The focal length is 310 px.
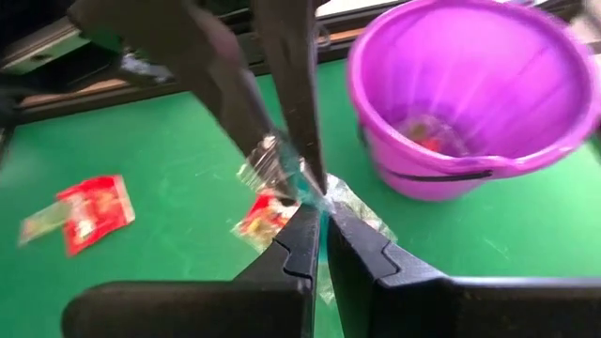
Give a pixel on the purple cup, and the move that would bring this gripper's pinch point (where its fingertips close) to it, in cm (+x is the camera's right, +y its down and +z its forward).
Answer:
[479,94], offset (16.8, -9.1, 19.1)

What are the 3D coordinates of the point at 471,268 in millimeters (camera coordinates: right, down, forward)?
(160, 93, 280)

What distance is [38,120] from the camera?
438 mm

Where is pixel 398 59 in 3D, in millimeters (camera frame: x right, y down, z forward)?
(95, -102, 289)

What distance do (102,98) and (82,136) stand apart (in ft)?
0.20

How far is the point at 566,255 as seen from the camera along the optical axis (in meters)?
0.27

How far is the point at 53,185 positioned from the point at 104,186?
3.24 inches

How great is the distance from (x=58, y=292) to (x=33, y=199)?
13.4 centimetres

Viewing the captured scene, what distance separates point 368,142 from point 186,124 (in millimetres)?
259

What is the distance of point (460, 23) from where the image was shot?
26.4 cm

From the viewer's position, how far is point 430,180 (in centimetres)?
20.0

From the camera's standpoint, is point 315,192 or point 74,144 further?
point 74,144

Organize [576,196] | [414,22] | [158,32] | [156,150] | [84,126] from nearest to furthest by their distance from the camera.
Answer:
[158,32], [414,22], [576,196], [156,150], [84,126]

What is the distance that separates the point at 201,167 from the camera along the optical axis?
0.37m

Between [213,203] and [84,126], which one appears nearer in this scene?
[213,203]

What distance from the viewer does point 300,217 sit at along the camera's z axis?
0.09 m

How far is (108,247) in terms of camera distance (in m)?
0.33

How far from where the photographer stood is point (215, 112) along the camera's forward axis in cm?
9.4
